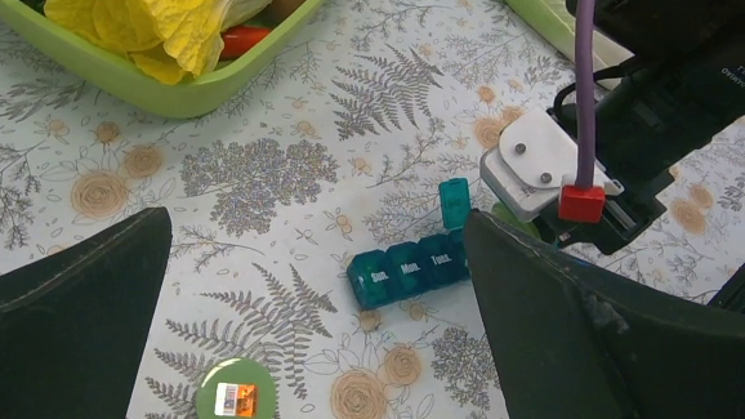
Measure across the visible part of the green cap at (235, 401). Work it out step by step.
True size ≈ 4.8 cm
Opposite edges: (196, 401), (276, 401)
Apparent size = 276 − 196 = 80 px
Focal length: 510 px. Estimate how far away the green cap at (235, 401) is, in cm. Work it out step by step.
Distance from the camera = focal length × true size ÷ apparent size = 510 × 4.8 ÷ 80 = 30.6 cm
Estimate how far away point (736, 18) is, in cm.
24.3
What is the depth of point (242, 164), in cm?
41.7
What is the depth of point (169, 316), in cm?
34.0
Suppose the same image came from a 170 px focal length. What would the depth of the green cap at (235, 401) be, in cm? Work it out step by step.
Distance from the camera = focal length × true size ÷ apparent size = 170 × 4.8 ÷ 80 = 10.2 cm
